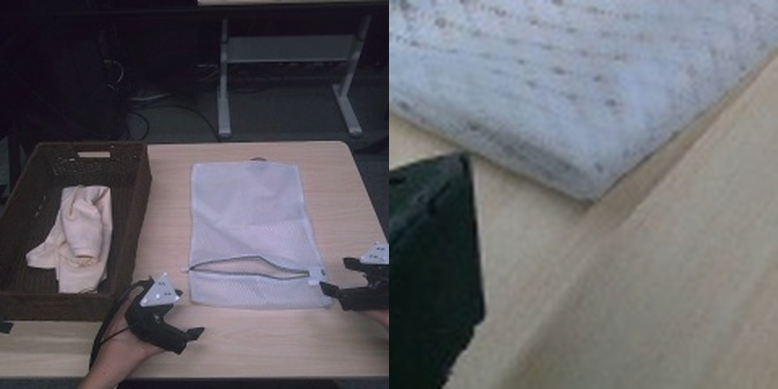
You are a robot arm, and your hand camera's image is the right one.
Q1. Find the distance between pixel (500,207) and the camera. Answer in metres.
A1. Somewhere near 0.133 m.

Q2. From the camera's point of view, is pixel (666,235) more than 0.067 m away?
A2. yes

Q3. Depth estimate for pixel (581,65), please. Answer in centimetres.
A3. 14.4 cm.

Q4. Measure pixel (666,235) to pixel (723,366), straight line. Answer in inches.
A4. ~0.9 in

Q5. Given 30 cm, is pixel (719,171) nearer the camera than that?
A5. yes

